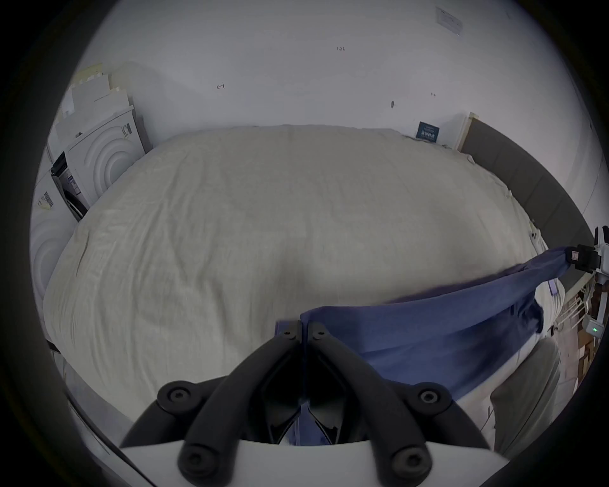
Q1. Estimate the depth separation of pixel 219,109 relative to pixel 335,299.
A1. About 529 mm

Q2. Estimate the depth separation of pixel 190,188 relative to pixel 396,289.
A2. About 146 mm

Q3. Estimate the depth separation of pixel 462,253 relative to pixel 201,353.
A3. About 117 mm

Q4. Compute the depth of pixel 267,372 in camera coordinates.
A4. About 59 mm

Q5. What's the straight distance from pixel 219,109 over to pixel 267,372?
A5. About 1192 mm

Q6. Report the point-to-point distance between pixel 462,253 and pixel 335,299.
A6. About 315 mm

